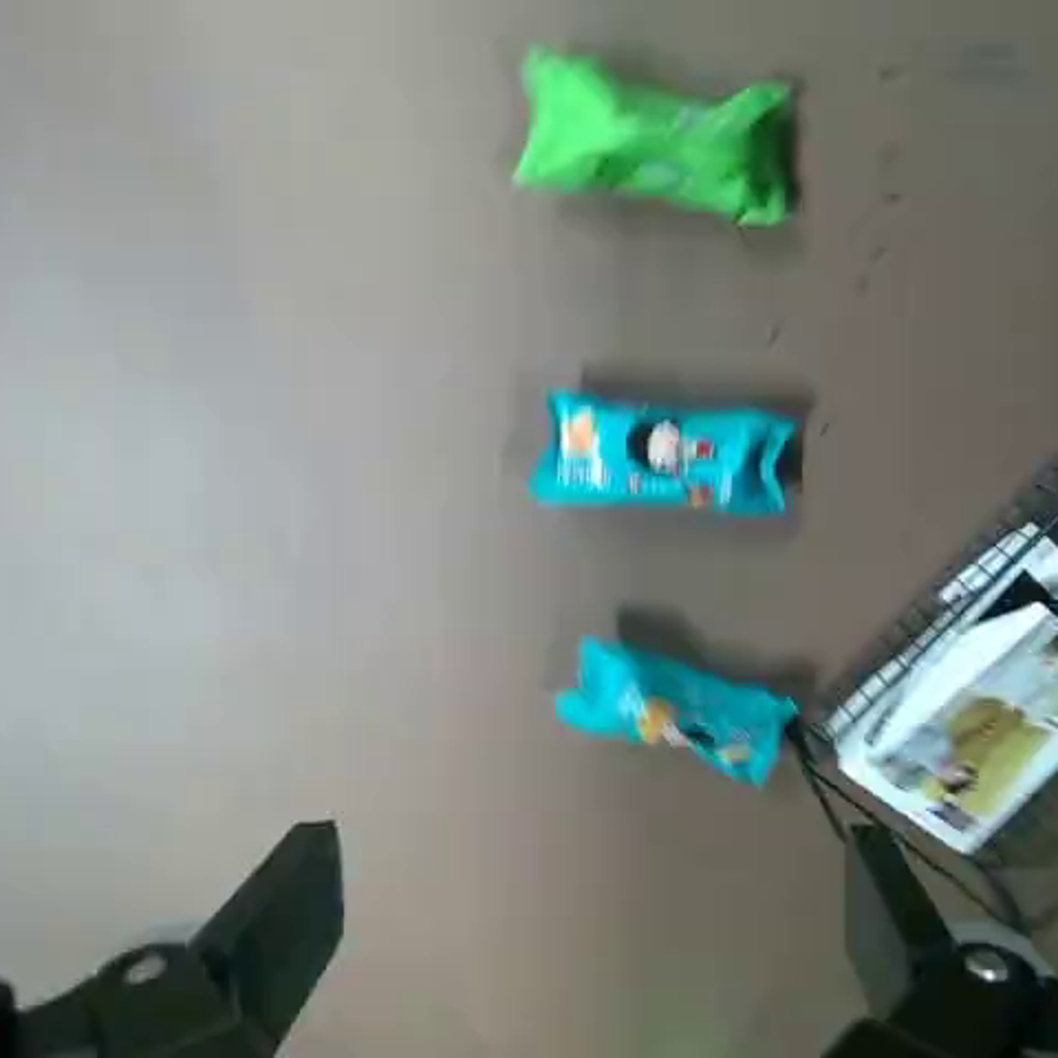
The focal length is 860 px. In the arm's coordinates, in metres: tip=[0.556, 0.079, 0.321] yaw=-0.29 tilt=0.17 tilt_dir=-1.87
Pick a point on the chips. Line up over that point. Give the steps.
Chips: pixel (666, 461)
Going straight down, the gripper lands at: (631, 487)
Error right in the picture ~ 0.017 m
Error up in the picture ~ 0.012 m
Picture right, in the arm's axes = (cos(yaw), sin(yaw)) = (cos(-0.29), sin(-0.29)) = (0.958, -0.286)
Picture up, in the arm's axes = (-sin(yaw), cos(yaw)) = (0.286, 0.958)
Move = error right * picture right + error up * picture up = 0.017 * (0.958, -0.286) + 0.012 * (0.286, 0.958) = (0.020, 0.007) m
New position = tip + move = (0.556, 0.079) + (0.020, 0.007) = (0.576, 0.086) m
Length of the move = sqrt(0.020**2 + 0.007**2) = 0.021 m
Lined up before moving (within 0.02 m)? 0.021 >= 0.02, so no
